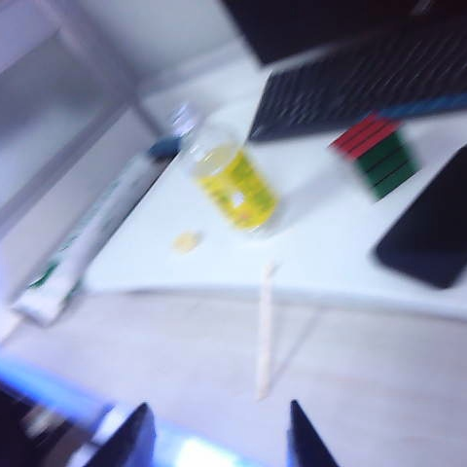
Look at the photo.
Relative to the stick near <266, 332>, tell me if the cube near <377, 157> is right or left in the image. right
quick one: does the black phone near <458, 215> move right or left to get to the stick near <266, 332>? left
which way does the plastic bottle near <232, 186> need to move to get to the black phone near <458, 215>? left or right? right
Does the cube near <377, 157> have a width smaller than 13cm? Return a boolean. true
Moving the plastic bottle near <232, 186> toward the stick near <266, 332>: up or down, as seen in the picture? down
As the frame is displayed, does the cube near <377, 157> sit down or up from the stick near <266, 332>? up
